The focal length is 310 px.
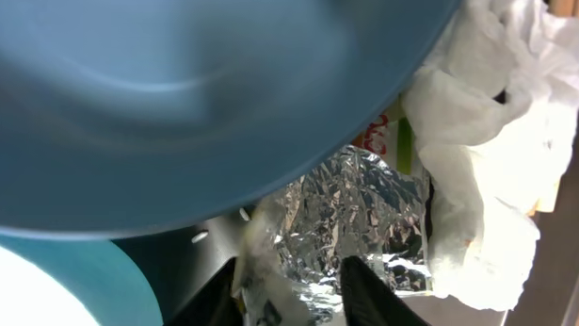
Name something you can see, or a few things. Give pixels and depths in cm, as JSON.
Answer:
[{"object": "shiny foil wrapper", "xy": [353, 206], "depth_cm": 9.8}, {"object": "dark blue plate", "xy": [208, 89], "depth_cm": 11.7}]

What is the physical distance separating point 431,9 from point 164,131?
96 mm

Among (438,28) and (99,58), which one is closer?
(438,28)

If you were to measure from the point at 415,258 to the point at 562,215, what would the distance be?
74mm

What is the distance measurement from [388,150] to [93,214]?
8.8 centimetres

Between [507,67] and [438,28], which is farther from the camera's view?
[507,67]

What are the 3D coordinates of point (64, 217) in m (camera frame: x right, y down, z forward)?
(-0.059, 0.014, 0.081)

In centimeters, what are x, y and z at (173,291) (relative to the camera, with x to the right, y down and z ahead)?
(-4.8, 5.4, 12.8)

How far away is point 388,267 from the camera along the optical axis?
101mm

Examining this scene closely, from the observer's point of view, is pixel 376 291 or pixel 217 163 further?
pixel 217 163

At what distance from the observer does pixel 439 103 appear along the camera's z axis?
0.088 metres

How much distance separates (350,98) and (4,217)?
0.312 ft

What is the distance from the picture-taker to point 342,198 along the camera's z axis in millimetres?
98

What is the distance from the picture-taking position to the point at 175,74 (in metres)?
0.118

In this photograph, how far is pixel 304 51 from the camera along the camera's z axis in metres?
0.110

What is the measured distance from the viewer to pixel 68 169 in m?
0.100

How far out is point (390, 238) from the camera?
9.9 centimetres

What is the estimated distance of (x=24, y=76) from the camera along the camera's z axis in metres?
0.116
